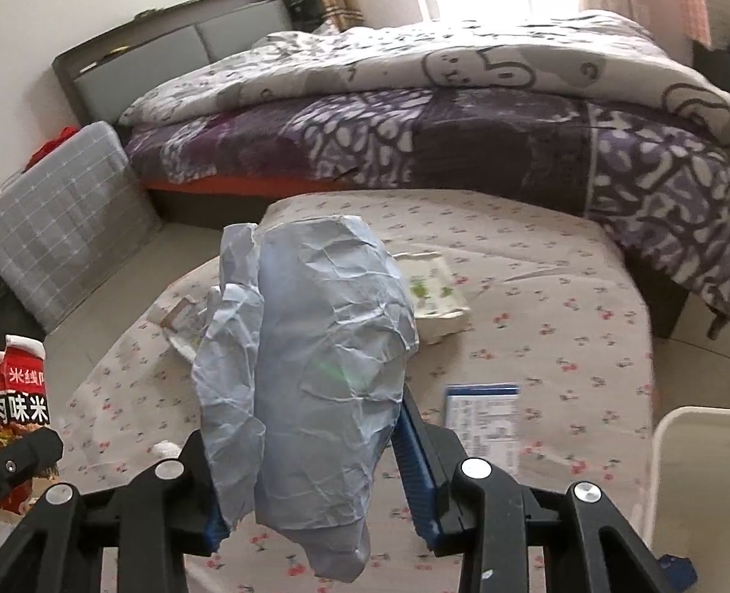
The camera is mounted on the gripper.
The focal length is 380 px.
In this photo, does the purple patterned quilt located at (456, 128) lie less than 360 millimeters from the point the shot was taken from? Yes or no? Answer: No
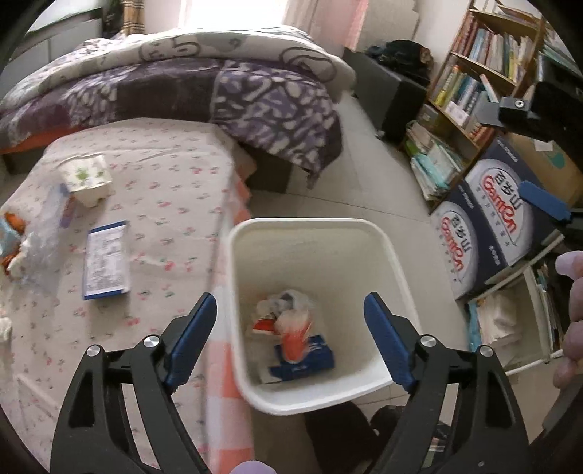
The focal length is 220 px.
In this photo, does the blue-white box located at (106, 261) lie less than 300 millimeters from the point the shot was taken from? Yes or no? Answer: Yes
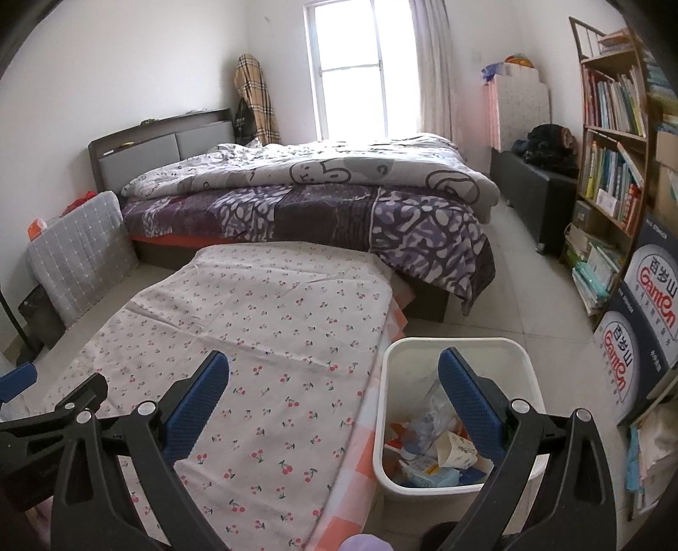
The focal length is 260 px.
In this photo, does the paper cup located at (456, 447) lie less than 200 millimeters from the point the shot was taken from? Yes or no? Answer: No
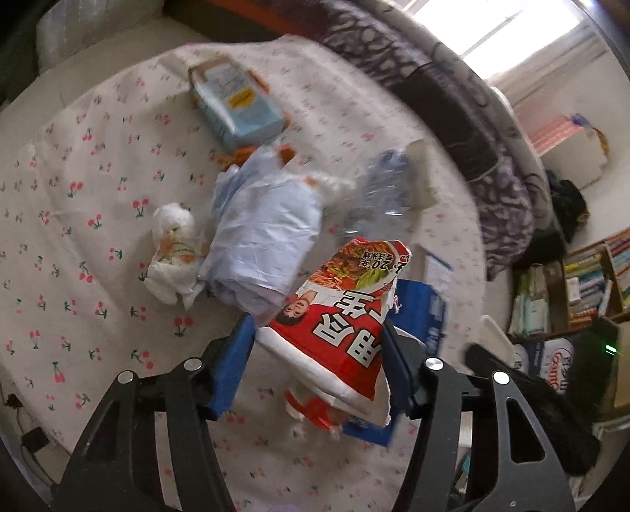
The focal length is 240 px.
In this photo, does the white tissue wad located at (173, 252) lie less than 300 millimeters from the point the shot was taken from? Yes or no? Answer: Yes
